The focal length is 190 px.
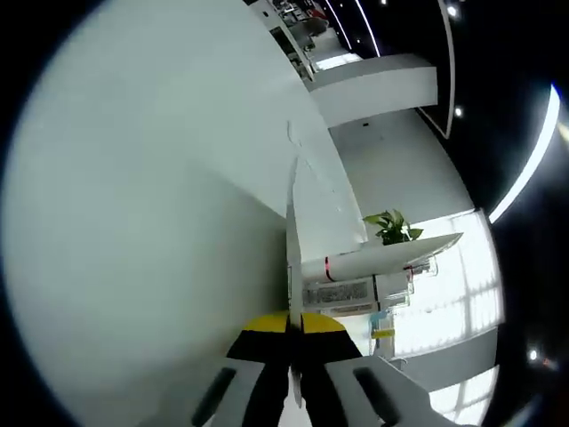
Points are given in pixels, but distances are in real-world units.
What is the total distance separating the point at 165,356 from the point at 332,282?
0.542 feet

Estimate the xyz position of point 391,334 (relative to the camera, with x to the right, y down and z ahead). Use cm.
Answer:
(52.5, 58.1, 77.7)

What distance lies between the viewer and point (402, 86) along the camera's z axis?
1.684 metres

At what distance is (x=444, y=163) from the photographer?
2113 mm

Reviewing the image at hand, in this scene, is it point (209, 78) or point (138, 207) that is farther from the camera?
point (209, 78)

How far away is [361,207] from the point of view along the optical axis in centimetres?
254.9

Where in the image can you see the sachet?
(291, 240)

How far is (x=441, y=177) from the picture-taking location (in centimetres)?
209.1

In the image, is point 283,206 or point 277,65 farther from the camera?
point 277,65

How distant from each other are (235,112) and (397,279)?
0.777 ft

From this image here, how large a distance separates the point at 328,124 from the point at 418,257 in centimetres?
280.0

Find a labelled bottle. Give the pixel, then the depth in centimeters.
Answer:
(342, 292), 17.8 centimeters

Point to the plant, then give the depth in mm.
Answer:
(392, 228), 937 mm

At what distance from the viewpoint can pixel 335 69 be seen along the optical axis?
1930 millimetres

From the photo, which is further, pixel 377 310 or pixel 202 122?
pixel 377 310

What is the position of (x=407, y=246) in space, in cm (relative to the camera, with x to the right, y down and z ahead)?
(11.3, 2.2, 16.0)

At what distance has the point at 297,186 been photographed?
0.267 m

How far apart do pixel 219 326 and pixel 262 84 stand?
32.2 cm

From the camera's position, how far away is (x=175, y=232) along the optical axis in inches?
3.41

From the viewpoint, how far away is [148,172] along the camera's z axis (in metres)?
0.075

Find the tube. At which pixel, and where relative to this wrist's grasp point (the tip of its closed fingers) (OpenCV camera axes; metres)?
(378, 256), offset (0.088, -0.019, 0.048)
